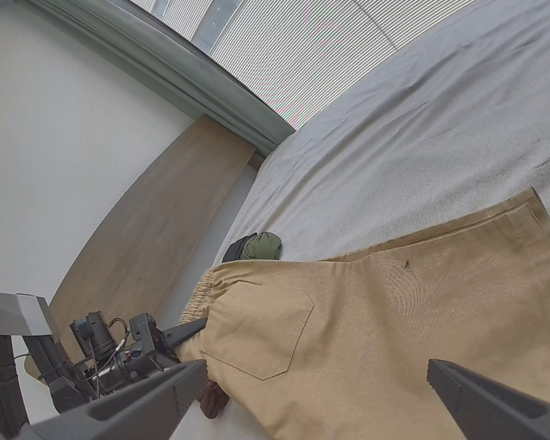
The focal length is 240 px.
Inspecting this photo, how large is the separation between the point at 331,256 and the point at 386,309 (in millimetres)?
150

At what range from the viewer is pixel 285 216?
626mm

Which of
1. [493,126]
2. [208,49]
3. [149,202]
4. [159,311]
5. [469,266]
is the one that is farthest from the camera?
[208,49]

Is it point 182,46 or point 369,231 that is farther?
point 182,46

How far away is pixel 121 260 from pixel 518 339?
3.599 ft

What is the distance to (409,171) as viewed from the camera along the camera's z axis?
31.7 cm

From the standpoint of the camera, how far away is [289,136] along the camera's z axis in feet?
4.36

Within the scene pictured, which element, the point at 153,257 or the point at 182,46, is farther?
the point at 182,46

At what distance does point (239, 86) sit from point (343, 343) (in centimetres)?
135.7

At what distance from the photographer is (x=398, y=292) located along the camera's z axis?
21.9 centimetres

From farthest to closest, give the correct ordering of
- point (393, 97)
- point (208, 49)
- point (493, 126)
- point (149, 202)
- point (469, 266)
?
1. point (208, 49)
2. point (149, 202)
3. point (393, 97)
4. point (493, 126)
5. point (469, 266)

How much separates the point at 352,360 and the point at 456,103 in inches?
16.66

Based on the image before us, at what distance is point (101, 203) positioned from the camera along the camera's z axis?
3.137ft

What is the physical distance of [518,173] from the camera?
163mm

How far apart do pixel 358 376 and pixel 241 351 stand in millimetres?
142

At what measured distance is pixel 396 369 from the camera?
173 millimetres

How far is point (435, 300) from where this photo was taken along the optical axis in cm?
18.2

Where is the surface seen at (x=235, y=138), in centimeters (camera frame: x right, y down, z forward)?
(-24.9, -49.2, 143.7)

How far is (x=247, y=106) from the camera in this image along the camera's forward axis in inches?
50.21

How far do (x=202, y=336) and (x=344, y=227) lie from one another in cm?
27.3

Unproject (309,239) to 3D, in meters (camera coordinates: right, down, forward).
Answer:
(0.066, 0.037, 0.453)

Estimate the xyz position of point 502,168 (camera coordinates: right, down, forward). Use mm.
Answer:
(240, -63, 183)
